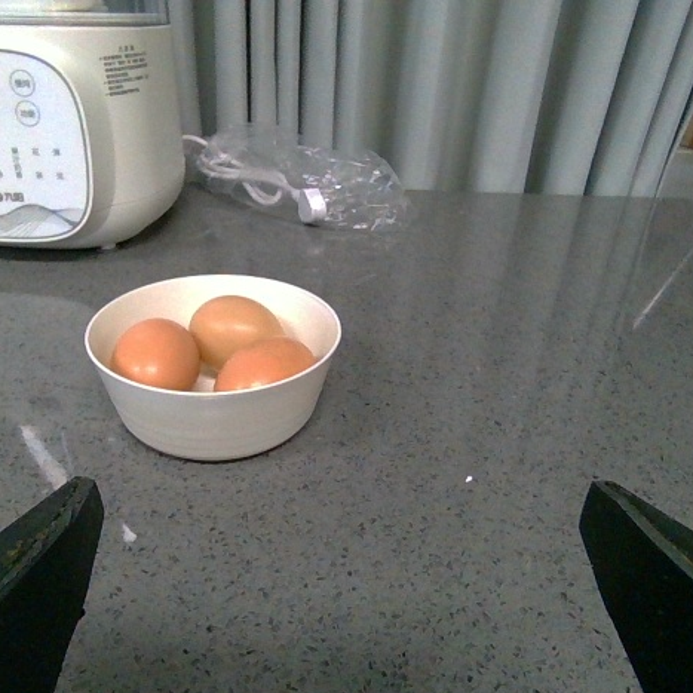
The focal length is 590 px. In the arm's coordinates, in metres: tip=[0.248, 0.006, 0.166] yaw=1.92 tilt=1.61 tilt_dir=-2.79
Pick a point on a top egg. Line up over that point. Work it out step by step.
Top egg: pixel (230, 322)
Where the gripper would land: below the picture
Error right in the picture: about -0.036 m
Error up in the picture: about 0.192 m
Picture right, in the arm's axes = (cos(yaw), sin(yaw)) = (cos(1.92), sin(1.92)) = (-0.342, 0.940)
Picture up, in the arm's axes = (-sin(yaw), cos(yaw)) = (-0.940, -0.342)
Move = error right * picture right + error up * picture up = -0.036 * (-0.342, 0.940) + 0.192 * (-0.940, -0.342) = (-0.168, -0.100) m
Target = tip + move = (0.248, 0.006) + (-0.168, -0.100) = (0.080, -0.094) m
Length of the move = sqrt((-0.168)^2 + (-0.100)^2) = 0.196 m
Lined up to begin with (within 0.02 m)? 0.196 >= 0.02, so no
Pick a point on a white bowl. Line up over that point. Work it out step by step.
White bowl: pixel (198, 423)
Where the gripper would land: below the picture
Error right in the picture: about -0.045 m
Error up in the picture: about 0.124 m
Picture right, in the arm's axes = (cos(yaw), sin(yaw)) = (cos(1.92), sin(1.92)) = (-0.342, 0.940)
Picture up, in the arm's axes = (-sin(yaw), cos(yaw)) = (-0.940, -0.342)
Move = error right * picture right + error up * picture up = -0.045 * (-0.342, 0.940) + 0.124 * (-0.940, -0.342) = (-0.101, -0.085) m
Target = tip + move = (0.248, 0.006) + (-0.101, -0.085) = (0.147, -0.079) m
Length of the move = sqrt((-0.101)^2 + (-0.085)^2) = 0.132 m
Lined up to begin with (within 0.02 m)? 0.132 >= 0.02, so no
